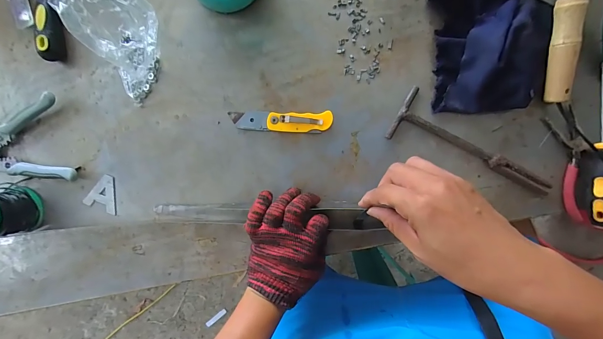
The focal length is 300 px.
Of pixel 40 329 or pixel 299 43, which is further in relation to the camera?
pixel 40 329

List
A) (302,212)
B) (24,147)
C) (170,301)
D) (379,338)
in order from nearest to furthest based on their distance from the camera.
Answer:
(302,212) → (379,338) → (24,147) → (170,301)

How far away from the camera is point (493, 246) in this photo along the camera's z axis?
22.1 cm

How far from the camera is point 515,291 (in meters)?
0.21

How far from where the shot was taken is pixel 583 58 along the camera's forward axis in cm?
40.4

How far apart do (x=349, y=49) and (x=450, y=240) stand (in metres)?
0.29

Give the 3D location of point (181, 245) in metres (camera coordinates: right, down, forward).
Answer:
(-0.178, 0.113, 0.444)

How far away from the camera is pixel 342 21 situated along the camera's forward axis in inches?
16.35

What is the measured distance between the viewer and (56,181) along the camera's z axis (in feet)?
1.49

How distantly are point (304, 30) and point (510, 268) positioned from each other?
0.36 m

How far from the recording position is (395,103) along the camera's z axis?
0.41 m

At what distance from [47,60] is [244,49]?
0.29 meters

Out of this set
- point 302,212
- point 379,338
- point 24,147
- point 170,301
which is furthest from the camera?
point 170,301

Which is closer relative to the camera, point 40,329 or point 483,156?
point 483,156

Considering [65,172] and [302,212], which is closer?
[302,212]

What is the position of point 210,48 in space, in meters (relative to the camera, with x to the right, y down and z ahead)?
(-0.131, -0.174, 0.429)

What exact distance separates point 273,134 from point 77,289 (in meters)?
0.38

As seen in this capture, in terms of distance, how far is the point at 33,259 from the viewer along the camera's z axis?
459 mm

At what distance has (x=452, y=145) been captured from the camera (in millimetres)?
410

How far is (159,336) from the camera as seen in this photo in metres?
1.25

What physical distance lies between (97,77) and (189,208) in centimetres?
24.1

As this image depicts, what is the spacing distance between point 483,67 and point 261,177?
1.055ft

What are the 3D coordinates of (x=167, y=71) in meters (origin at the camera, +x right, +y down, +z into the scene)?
(-0.195, -0.143, 0.436)
